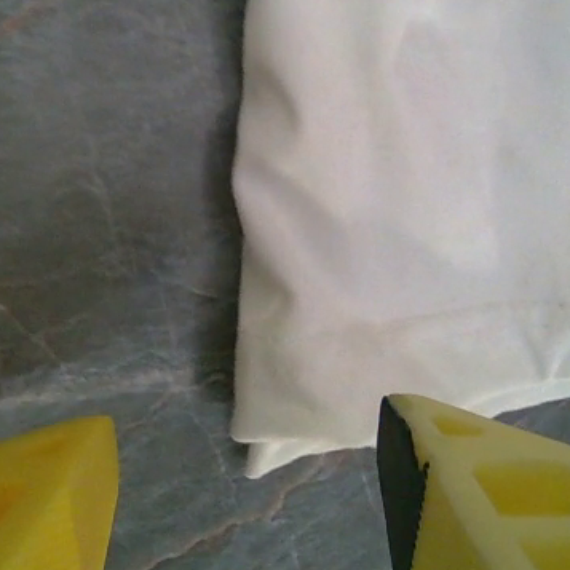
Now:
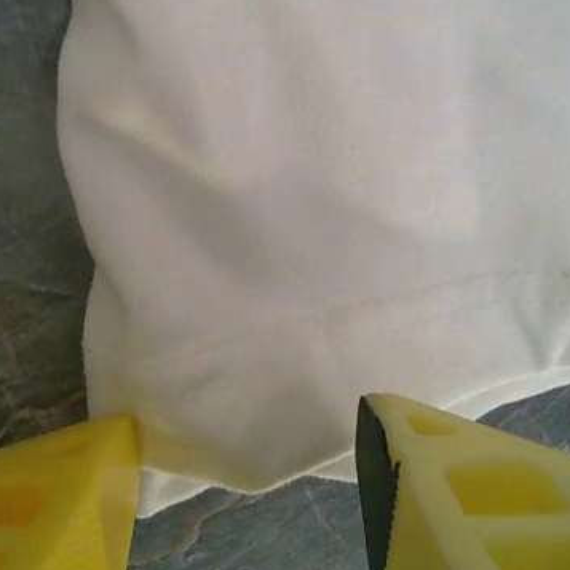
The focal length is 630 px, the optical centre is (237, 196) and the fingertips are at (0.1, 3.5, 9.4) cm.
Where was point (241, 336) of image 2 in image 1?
[335, 336]
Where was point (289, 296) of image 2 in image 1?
[366, 309]
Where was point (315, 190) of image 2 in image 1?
[391, 230]
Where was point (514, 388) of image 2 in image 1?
[519, 396]
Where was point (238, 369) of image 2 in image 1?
[331, 361]
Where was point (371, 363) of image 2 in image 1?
[420, 365]
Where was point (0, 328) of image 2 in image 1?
[169, 320]
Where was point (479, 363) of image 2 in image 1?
[497, 371]
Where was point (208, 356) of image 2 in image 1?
[312, 349]
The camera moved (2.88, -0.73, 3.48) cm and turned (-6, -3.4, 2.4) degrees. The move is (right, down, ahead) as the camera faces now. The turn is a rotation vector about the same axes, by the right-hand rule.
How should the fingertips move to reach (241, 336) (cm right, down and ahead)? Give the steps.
Match in image 1: (335, 336)
Lens distortion: small
Corrected for the turn = (335, 336) rotated by (6, 3.4, -2.4) degrees = (376, 264)
Disparity in x = 376 − 241 = 135 px
Pixels from centre = 376 − 237 = 139 px
Depth = (focal length × move right − pixels from centre × move ahead) ÷ disparity = (630 × 2.88 − 139 × 3.48) ÷ 135 = (1814.4 − 483.72) ÷ 135 = 1330.68 ÷ 135 = 9.9 cm
Right of the camera = (x − centre x) × depth ÷ focal length = (241 − 237) × 9.9 ÷ 630 = 0.1 cm
Down from the camera = (y − centre y) × depth ÷ focal length = (336 − 196) × 9.9 ÷ 630 = 2.2 cm
Offset = (right, down, depth) − fingertips = (0.1, 2.2, 9.9) − (0.1, 3.5, 9.4) = (0.0, -1.3, 0.5) cm
Is that point where the fingertips would close? maybe
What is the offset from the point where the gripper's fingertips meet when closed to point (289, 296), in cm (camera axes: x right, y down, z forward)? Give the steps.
Match in image 1: (366, 309)
Lens distortion: small
Corrected for the turn = (366, 309) rotated by (6, 3.4, -2.4) degrees = (407, 237)
Disparity in x = 407 − 289 = 118 px
Pixels from centre = 407 − 237 = 170 px
Depth = (focal length × move right − pixels from centre × move ahead) ÷ disparity = (630 × 2.88 − 170 × 3.48) ÷ 118 = (1814.4 − 591.6) ÷ 118 = 1222.8 ÷ 118 = 10.4 cm
Right of the camera = (x − centre x) × depth ÷ focal length = (289 − 237) × 10.4 ÷ 630 = 0.9 cm
Down from the camera = (y − centre y) × depth ÷ focal length = (296 − 196) × 10.4 ÷ 630 = 1.7 cm
Offset = (right, down, depth) − fingertips = (0.9, 1.7, 10.4) − (0.1, 3.5, 9.4) = (0.8, -1.8, 1.0) cm
Is that point where the fingertips would close? no
